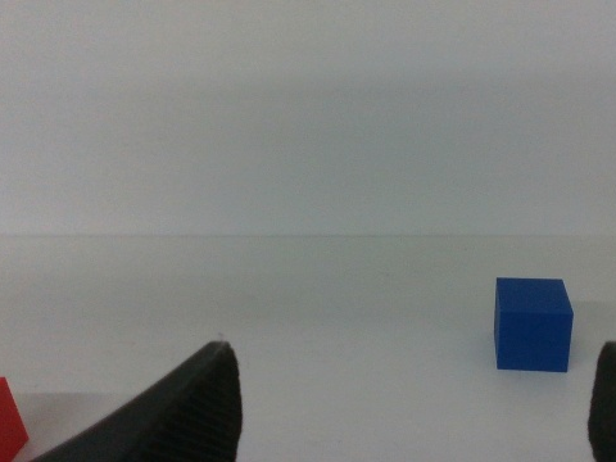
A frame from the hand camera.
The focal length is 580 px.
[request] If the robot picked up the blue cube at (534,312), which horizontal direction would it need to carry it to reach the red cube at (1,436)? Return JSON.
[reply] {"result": "left"}
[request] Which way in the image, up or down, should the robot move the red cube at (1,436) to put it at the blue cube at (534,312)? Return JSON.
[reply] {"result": "up"}
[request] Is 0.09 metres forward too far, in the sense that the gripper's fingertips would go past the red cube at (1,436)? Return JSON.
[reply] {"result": false}
